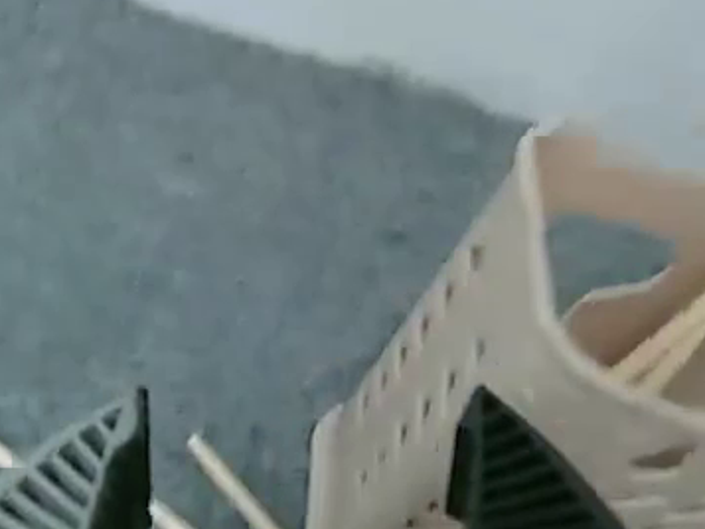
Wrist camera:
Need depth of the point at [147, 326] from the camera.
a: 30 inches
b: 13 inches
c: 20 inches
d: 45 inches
b
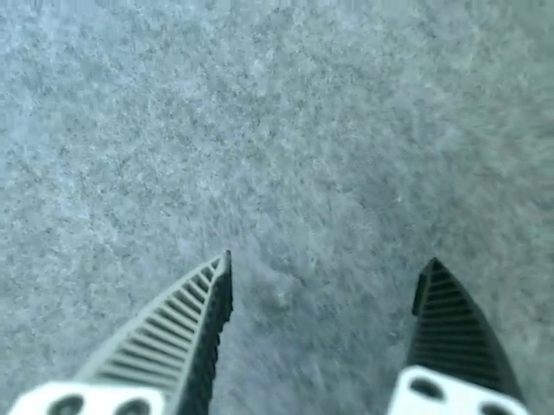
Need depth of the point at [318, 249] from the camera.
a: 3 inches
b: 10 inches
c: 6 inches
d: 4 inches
c
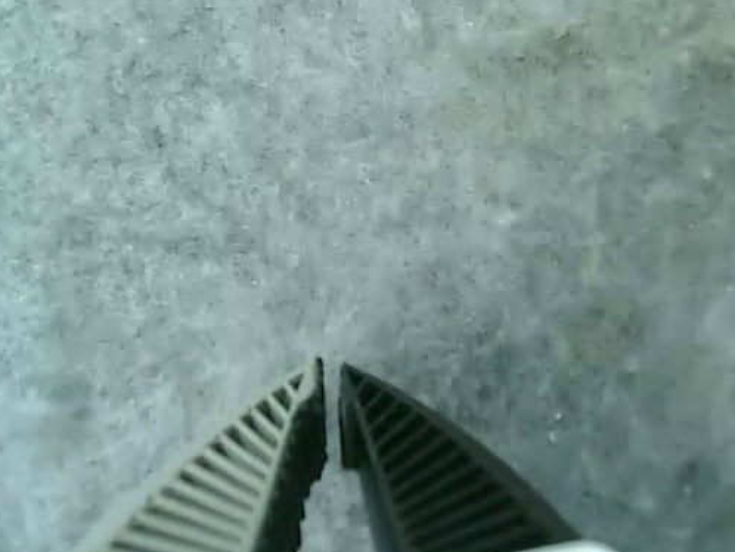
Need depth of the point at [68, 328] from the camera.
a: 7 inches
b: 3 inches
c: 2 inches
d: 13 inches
a
